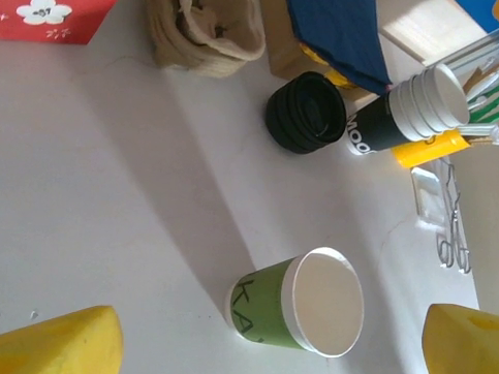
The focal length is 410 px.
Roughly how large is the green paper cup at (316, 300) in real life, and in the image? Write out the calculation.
Real size: about 11.9 cm
Edges: (236, 283), (363, 310)
Size in the image = sqrt((363 - 236)^2 + (310 - 283)^2) = 130 px
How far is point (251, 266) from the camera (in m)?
0.430
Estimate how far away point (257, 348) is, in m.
0.405
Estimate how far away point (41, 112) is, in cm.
33.4
